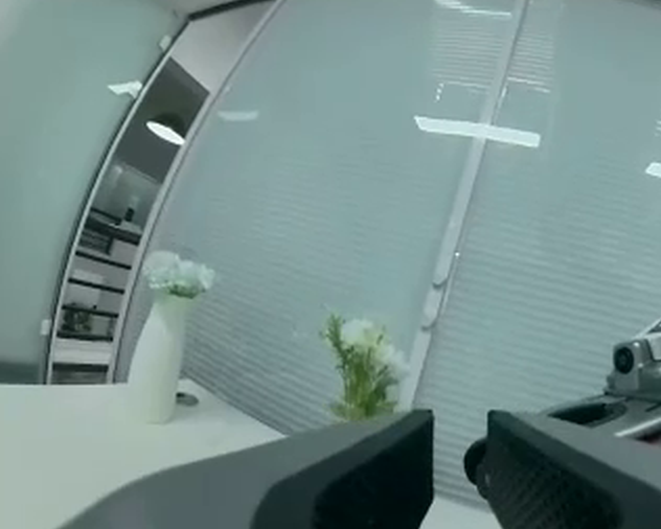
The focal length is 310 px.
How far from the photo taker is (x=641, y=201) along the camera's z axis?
1.549ft

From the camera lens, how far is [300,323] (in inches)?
32.51

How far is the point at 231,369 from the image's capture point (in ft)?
2.972

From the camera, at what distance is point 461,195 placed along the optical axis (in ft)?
2.259

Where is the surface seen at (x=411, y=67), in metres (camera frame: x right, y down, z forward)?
(0.207, -0.610, 0.869)

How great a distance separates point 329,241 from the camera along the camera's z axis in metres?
0.842

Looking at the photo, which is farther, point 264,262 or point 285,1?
point 285,1

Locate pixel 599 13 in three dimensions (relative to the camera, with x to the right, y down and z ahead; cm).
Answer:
(77.4, -85.6, 60.4)

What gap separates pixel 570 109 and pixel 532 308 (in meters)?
0.545

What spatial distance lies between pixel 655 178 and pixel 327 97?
988 mm

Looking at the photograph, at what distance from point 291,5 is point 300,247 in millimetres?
1218

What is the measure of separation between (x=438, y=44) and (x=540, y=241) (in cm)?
72.2

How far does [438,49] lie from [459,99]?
9.27 inches

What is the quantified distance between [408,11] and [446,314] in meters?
1.070

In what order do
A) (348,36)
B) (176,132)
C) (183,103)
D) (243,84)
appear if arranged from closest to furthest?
(348,36) → (243,84) → (183,103) → (176,132)

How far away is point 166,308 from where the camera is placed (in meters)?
0.593

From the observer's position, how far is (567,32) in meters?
0.646

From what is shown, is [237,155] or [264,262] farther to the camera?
[237,155]

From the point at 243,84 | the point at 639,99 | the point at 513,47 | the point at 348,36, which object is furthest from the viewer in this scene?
the point at 243,84

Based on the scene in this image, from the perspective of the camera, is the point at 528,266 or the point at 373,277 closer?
the point at 528,266

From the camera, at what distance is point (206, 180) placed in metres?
1.173

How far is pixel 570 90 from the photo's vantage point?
0.610 metres

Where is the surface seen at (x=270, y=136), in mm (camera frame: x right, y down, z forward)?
(-212, -415, 1063)
